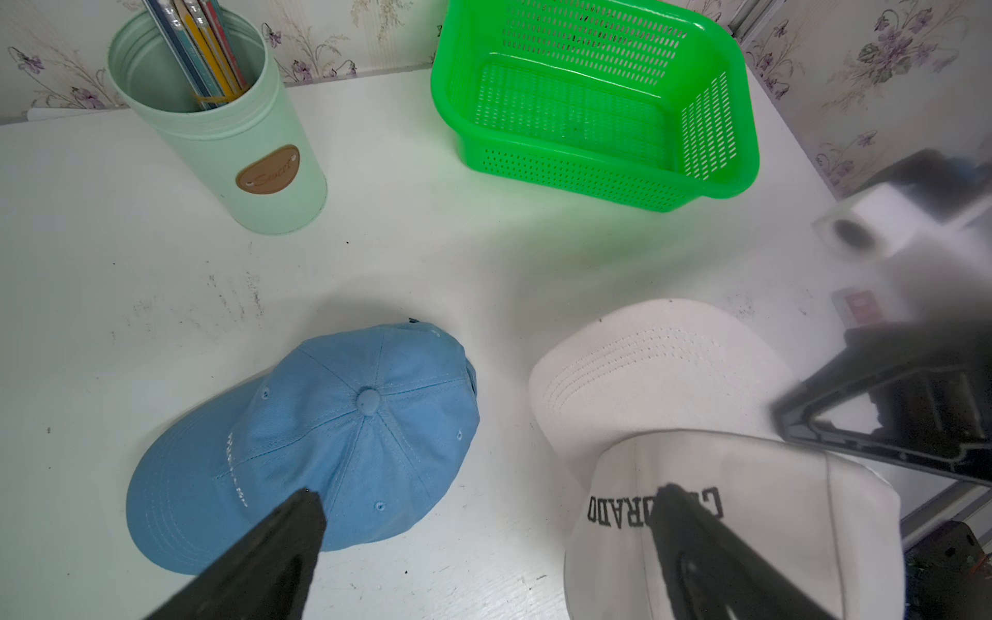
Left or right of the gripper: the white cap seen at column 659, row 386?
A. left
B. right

B

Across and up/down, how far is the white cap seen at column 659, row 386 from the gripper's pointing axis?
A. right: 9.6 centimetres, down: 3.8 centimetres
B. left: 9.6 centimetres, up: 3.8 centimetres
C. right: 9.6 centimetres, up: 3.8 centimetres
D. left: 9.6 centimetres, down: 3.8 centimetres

A

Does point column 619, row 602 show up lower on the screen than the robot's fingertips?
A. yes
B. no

A

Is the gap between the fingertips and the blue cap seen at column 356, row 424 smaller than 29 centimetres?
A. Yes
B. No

A

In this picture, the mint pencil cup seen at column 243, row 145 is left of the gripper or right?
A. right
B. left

B

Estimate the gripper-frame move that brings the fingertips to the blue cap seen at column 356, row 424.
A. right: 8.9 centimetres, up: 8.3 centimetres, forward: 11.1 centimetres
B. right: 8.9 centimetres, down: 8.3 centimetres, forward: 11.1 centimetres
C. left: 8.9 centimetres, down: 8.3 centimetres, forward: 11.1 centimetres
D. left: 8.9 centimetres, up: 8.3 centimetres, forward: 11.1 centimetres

C

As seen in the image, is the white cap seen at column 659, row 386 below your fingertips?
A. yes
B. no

B

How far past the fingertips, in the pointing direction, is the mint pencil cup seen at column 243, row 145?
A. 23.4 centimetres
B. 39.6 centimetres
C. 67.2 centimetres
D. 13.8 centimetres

A

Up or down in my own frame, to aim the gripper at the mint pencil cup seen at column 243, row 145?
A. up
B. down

A

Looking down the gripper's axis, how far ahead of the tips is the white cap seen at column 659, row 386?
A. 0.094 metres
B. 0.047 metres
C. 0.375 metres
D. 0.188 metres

A

